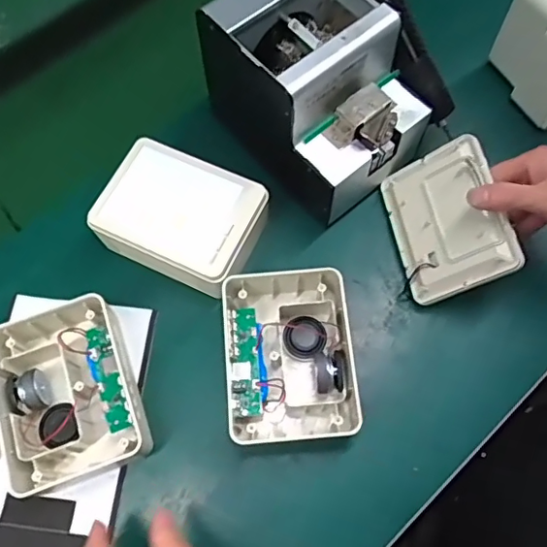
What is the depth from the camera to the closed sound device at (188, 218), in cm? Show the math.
Edge pixels: (108, 181), (254, 248)
Real size parallel to the image plane ≈ 15.1 cm
Size in the image = √((254 − 108)² + (248 − 181)²) = 161 px
Focal length ≈ 540 px
Distance = focal length × real size ÷ size in the image = 540 × 15.1 ÷ 161 = 50.6 cm
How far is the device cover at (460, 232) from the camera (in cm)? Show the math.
Edge pixels: (421, 158), (471, 289)
Real size parallel to the image plane ≈ 12.7 cm
Size in the image = √((471 − 421)² + (289 − 158)²) = 140 px
Distance = focal length × real size ÷ size in the image = 540 × 12.7 ÷ 140 = 49.0 cm
